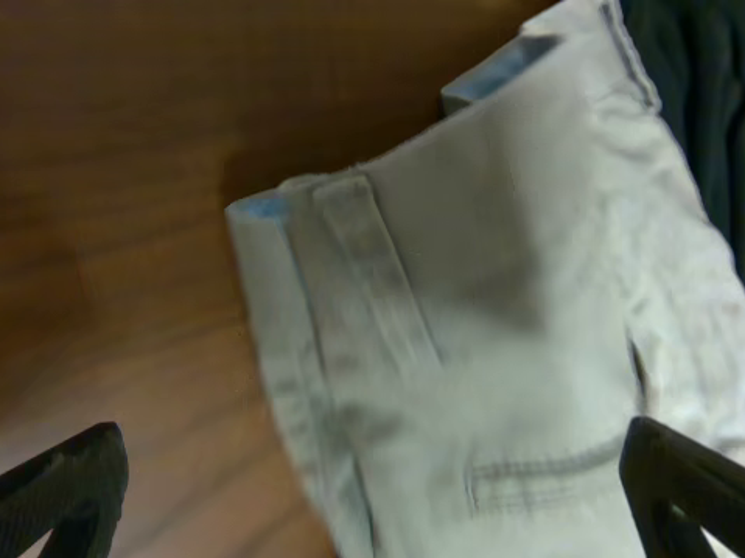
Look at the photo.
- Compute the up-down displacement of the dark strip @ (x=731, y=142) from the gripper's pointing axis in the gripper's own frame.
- Up: 26 millimetres
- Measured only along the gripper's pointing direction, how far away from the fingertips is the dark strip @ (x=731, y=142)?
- 202 millimetres
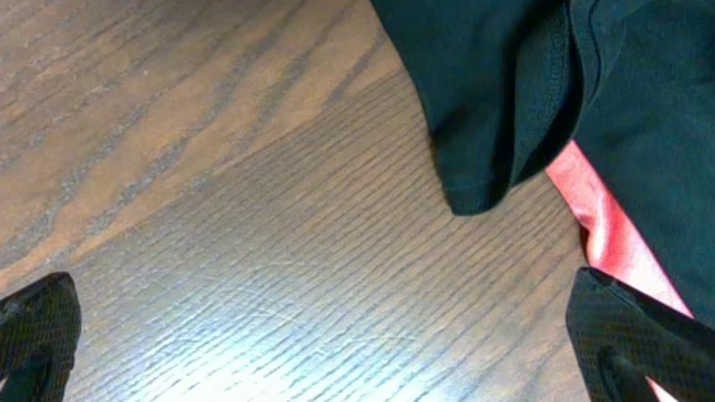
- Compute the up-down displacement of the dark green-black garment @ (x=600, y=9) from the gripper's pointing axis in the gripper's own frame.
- Up: 25 millimetres
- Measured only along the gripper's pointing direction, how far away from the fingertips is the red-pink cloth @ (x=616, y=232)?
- 136 millimetres
